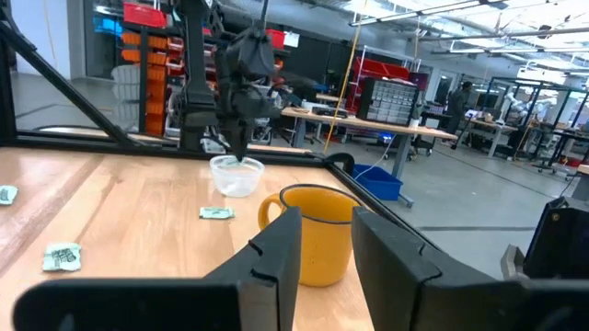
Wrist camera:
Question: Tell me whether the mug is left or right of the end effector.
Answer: right

